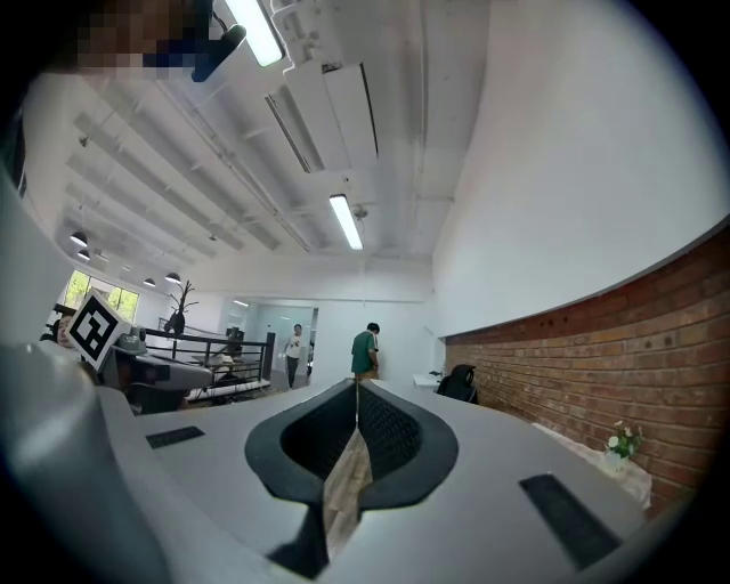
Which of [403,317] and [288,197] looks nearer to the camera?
[288,197]

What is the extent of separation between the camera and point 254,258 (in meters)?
4.722

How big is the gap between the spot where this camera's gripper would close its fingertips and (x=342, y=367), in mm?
3560

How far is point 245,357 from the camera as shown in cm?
351.6

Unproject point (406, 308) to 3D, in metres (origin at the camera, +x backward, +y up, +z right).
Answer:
(-3.444, -0.278, 0.935)

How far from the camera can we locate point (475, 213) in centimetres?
142.6

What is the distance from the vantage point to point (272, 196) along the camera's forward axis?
96.83 inches

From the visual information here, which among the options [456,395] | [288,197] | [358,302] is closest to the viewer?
[456,395]

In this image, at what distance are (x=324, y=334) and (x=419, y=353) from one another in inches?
78.64

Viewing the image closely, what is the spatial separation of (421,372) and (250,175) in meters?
4.445

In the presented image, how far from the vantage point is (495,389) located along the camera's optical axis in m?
1.194

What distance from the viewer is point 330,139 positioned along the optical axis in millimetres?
1151

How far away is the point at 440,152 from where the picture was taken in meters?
1.422

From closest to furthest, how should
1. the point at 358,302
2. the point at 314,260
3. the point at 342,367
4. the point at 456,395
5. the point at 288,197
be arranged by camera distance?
the point at 456,395, the point at 288,197, the point at 342,367, the point at 358,302, the point at 314,260

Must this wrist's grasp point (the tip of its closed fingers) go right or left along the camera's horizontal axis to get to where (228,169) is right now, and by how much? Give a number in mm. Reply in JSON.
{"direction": "left", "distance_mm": 1983}

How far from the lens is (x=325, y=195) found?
101.87 inches

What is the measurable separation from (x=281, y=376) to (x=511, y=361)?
4.413 metres

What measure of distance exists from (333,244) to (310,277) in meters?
0.992

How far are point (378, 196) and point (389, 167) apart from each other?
1.848 ft

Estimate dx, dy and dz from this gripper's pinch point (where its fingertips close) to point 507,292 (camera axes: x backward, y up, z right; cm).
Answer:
(-89.4, 7.0, 103.5)

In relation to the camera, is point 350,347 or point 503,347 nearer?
point 503,347

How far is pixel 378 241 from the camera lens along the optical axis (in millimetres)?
3486

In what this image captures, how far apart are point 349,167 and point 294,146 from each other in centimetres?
54.9

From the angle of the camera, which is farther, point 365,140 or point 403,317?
point 403,317

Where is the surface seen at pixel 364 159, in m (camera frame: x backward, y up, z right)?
(-1.334, 1.240, 0.033)

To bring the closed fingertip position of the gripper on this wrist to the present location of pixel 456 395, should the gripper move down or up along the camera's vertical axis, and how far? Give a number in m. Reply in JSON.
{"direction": "down", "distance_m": 0.780}

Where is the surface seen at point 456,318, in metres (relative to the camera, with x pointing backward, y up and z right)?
(-2.048, -0.308, 1.240)
